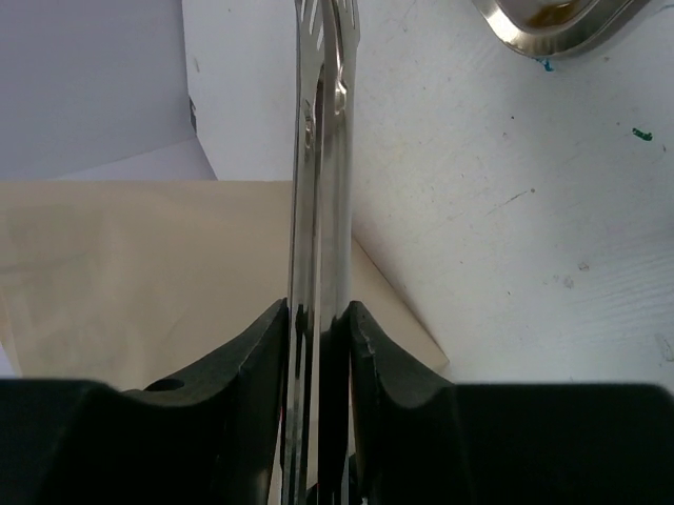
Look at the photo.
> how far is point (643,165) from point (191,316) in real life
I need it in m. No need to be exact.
Point (191,316) and point (643,165) are 0.28 m apart.
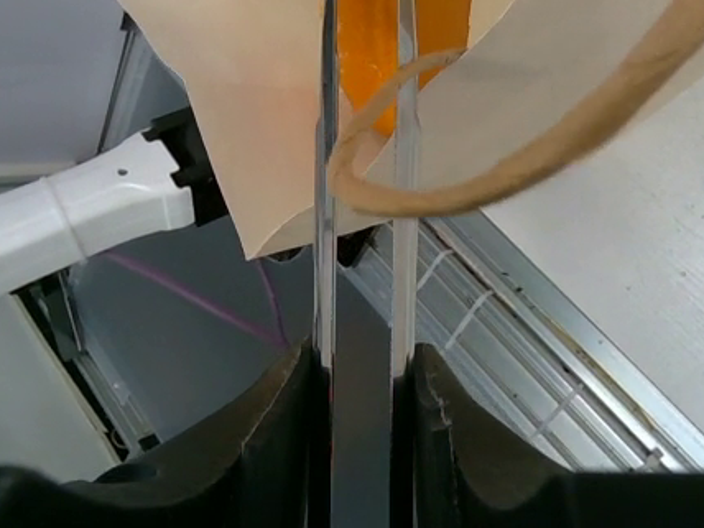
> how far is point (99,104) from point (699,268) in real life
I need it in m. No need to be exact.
Point (699,268) and point (99,104) are 0.71 m apart.
